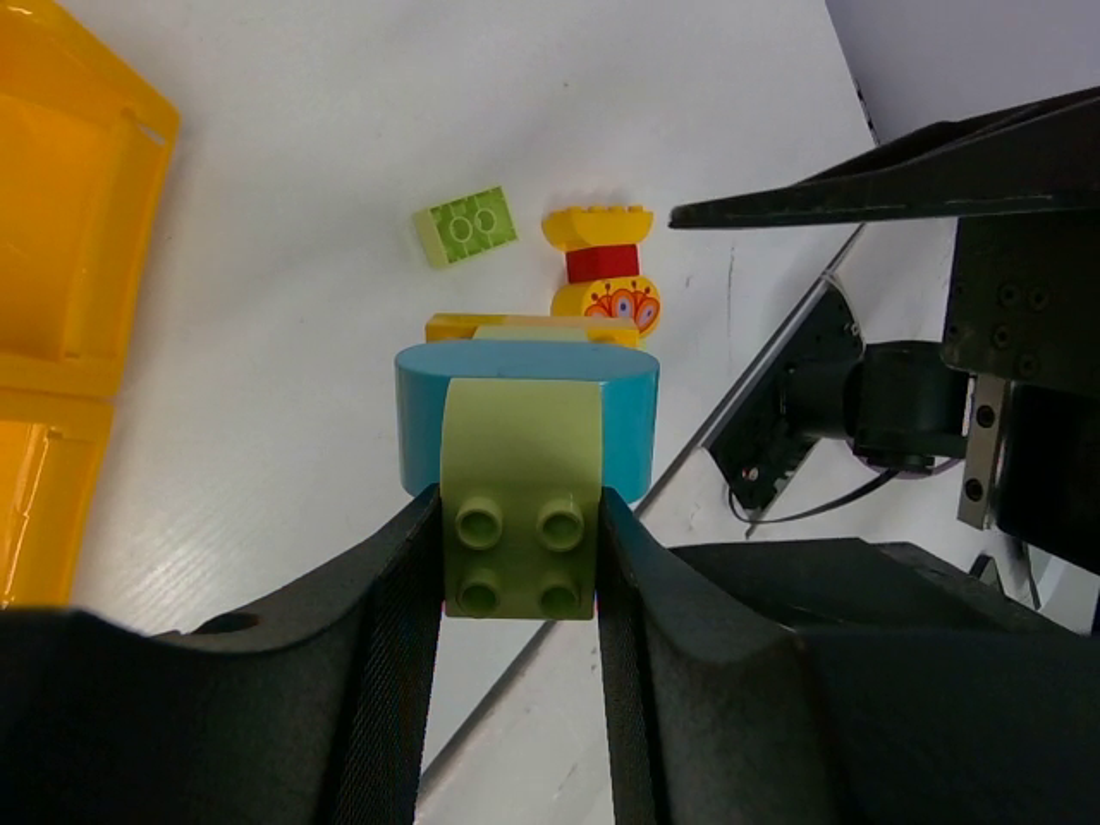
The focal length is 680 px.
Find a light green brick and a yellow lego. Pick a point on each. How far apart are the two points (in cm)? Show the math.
Light green brick: pixel (456, 231), depth ~ 35.3 cm
Yellow lego: pixel (578, 227), depth ~ 38.9 cm
Offset in the image plane ~ 6.7 cm
Depth offset = 38.9 - 35.3 = 3.6 cm
Distance = sqrt(offset in the image plane**2 + depth offset**2) = sqrt(6.7**2 + 3.6**2) = 7.6 cm
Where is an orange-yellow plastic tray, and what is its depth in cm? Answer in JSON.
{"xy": [86, 129], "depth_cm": 26.1}
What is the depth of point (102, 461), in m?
0.261
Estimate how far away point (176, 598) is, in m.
0.310
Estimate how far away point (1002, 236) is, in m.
0.158
